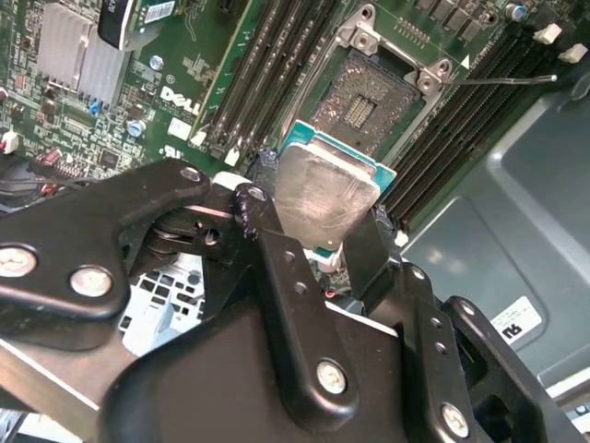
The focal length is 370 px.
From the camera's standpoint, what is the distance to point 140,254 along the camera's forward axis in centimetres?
9.5

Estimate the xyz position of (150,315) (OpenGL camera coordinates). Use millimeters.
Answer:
(-112, -75, -286)

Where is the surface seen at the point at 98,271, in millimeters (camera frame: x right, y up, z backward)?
(-33, -9, -62)

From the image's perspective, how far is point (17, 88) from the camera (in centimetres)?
22.5

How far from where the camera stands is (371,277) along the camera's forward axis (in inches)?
5.04

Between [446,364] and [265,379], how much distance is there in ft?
0.14

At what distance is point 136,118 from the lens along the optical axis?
233 millimetres

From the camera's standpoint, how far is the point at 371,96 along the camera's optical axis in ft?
0.72

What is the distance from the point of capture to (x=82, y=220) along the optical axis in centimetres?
7.0

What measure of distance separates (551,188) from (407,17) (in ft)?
0.40

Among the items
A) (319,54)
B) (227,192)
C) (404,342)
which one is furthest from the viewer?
(319,54)

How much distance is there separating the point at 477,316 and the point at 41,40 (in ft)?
0.82

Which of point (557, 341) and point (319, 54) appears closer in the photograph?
point (557, 341)

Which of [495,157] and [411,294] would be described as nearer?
[411,294]

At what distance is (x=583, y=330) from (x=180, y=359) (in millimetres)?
166

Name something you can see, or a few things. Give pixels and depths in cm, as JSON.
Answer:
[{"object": "cpu", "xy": [324, 196], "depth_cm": 14.6}]

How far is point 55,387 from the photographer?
54 millimetres

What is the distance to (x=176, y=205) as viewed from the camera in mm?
94
